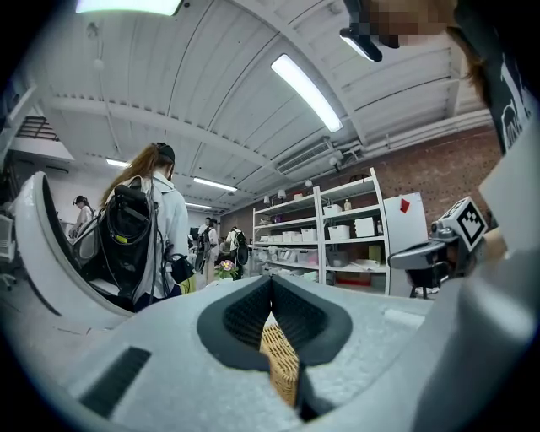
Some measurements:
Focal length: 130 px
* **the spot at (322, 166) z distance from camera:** 266.2 cm
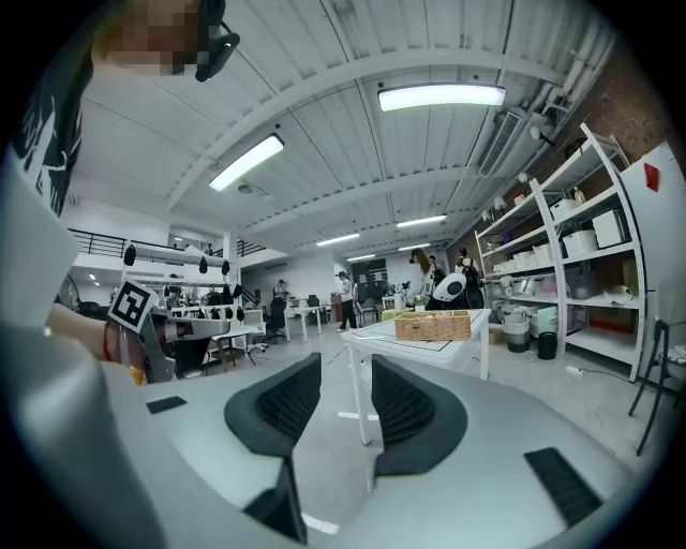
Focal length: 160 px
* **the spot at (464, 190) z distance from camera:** 288.6 cm
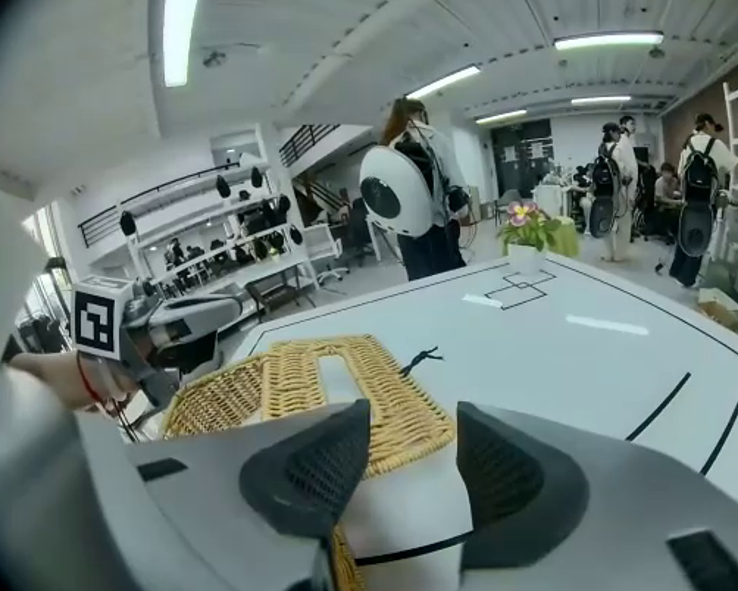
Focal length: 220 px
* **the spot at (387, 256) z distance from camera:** 403.6 cm
